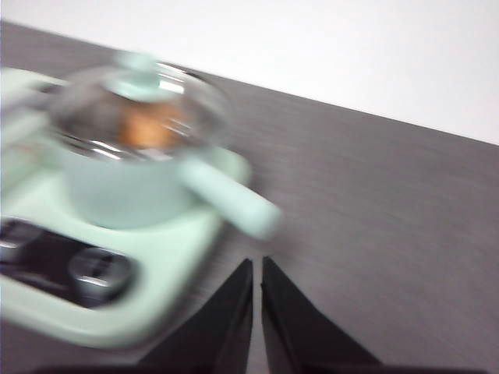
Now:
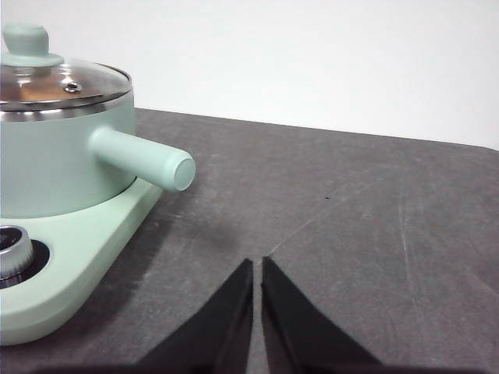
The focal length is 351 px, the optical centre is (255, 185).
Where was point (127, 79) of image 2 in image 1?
[218, 101]
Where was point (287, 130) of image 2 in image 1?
[362, 119]
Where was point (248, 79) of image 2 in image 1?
[330, 60]
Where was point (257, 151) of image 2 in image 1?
[328, 146]
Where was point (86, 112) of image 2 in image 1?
[184, 152]
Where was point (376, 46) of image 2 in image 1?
[480, 41]
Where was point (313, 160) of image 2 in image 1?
[384, 164]
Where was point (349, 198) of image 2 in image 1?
[415, 219]
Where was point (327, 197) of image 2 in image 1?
[391, 215]
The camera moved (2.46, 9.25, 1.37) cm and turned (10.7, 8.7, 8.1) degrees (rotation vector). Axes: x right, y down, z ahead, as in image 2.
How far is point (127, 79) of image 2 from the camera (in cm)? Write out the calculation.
In image 1: (218, 101)
Lens distortion: small
Corrected for the turn = (218, 101) rotated by (-10.7, -8.7, -8.1) degrees = (157, 176)
Parallax in y = 176 - 79 = 97 px
Pixels from centre = 176 - 185 = -9 px
Depth = (focal length × move down - pixels from centre × move ahead) / parallax = (351 × 9.25 - (-9) × 1.37) / 97 = (3246.75 - (-12.33)) / 97 = 3259.08 / 97 = 33.6 cm
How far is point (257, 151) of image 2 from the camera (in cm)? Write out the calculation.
In image 1: (328, 146)
Lens distortion: small
Corrected for the turn = (328, 146) rotated by (-10.7, -8.7, -8.1) degrees = (272, 206)
Parallax in y = 206 - 151 = 55 px
Pixels from centre = 206 - 185 = 21 px
Depth = (focal length × move down - pixels from centre × move ahead) / parallax = (351 × 9.25 - 21 × 1.37) / 55 = (3246.75 - 28.77) / 55 = 3217.98 / 55 = 58.5 cm
